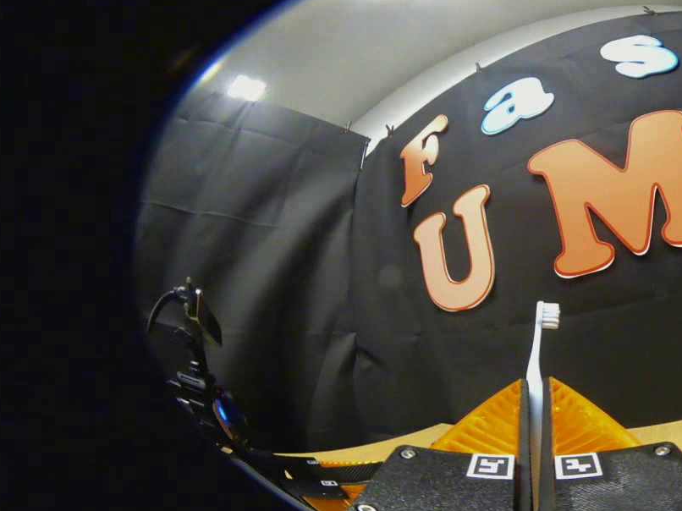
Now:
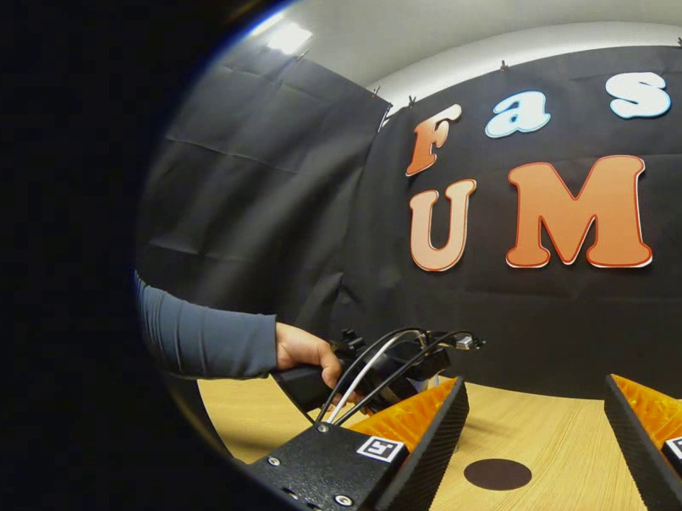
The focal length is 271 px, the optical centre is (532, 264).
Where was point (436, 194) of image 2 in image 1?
[442, 216]
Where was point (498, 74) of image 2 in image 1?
[477, 76]
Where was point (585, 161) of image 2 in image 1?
[617, 127]
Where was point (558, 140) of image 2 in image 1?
[574, 115]
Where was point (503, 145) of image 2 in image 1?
[509, 139]
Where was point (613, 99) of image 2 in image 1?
[616, 64]
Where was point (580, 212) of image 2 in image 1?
[636, 184]
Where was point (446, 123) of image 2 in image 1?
[434, 136]
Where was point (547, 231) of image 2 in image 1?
[601, 219]
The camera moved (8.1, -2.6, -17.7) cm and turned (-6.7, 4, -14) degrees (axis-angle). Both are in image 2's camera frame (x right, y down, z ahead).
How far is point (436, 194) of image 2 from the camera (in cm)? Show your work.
In image 1: (442, 216)
Lens distortion: too large to triangulate
Depth by eye ≈ 82.5 cm
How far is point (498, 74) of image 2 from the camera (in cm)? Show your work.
In image 1: (477, 76)
Lens distortion: too large to triangulate
Depth by eye ≈ 81.1 cm
